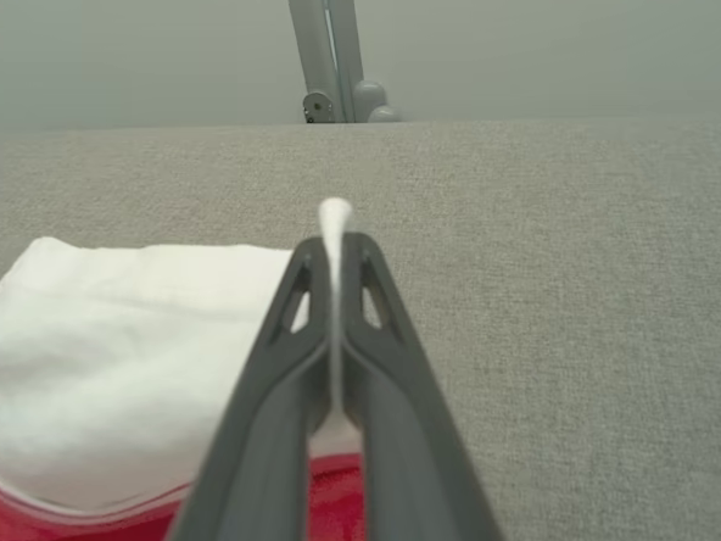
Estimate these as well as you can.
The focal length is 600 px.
Query: How far is pixel (305, 211) from where the picture was taken? Answer in cm. Reply in plain English.
Result: Depth: 31.4 cm.
Query: How far is pixel (409, 24) from where the picture was taken? Answer in cm. Reply in plain English.
Result: Depth: 65.9 cm.
Query: How far is pixel (585, 38) from where the picture was taken? Answer in cm. Reply in plain English.
Result: Depth: 63.6 cm.
Query: How far is pixel (9, 110) from where the picture was taken? Answer in cm. Reply in plain English.
Result: Depth: 81.2 cm.
Query: How far is pixel (581, 323) from where the picture was taken? Answer in cm. Reply in plain English.
Result: Depth: 24.1 cm.
Query: How far is pixel (524, 187) from where the picture was taken? Answer in cm. Reply in plain English.
Result: Depth: 31.4 cm.
